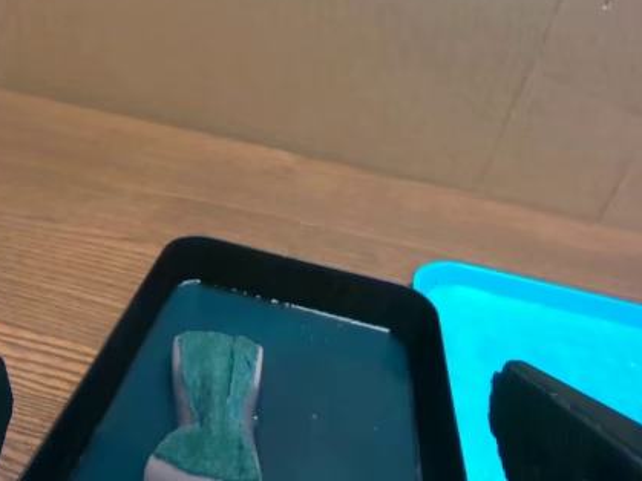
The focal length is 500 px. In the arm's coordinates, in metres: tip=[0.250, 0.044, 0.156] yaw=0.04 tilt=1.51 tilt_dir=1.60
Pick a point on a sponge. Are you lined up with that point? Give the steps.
Sponge: pixel (206, 451)
Spot straight below the gripper: below the image
Error right in the image ~ 0.002 m
Error up in the image ~ 0.077 m
Image right, in the arm's axes = (cos(yaw), sin(yaw)) = (cos(0.04), sin(0.04)) = (0.999, 0.040)
Image up, in the arm's axes = (-sin(yaw), cos(yaw)) = (-0.040, 0.999)
Move = error right * image right + error up * image up = 0.002 * (0.999, 0.040) + 0.077 * (-0.040, 0.999) = (-0.001, 0.077) m
New position = tip + move = (0.250, 0.044) + (-0.001, 0.077) = (0.249, 0.121) m
Length of the move = sqrt((-0.001)**2 + 0.077**2) = 0.077 m
Lined up (within 0.02 m)? 0.077 >= 0.02, so no
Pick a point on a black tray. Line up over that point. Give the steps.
Black tray: pixel (256, 274)
Spot straight below the gripper: below the image
Error right in the image ~ 0.027 m
Error up in the image ~ 0.221 m
Image right, in the arm's axes = (cos(yaw), sin(yaw)) = (cos(0.04), sin(0.04)) = (0.999, 0.040)
Image up, in the arm's axes = (-sin(yaw), cos(yaw)) = (-0.040, 0.999)
Move = error right * image right + error up * image up = 0.027 * (0.999, 0.040) + 0.221 * (-0.040, 0.999) = (0.018, 0.222) m
New position = tip + move = (0.250, 0.044) + (0.018, 0.222) = (0.268, 0.266) m
Length of the move = sqrt(0.018**2 + 0.222**2) = 0.223 m
Already lined up (within 0.02 m)? 0.223 >= 0.02, so no
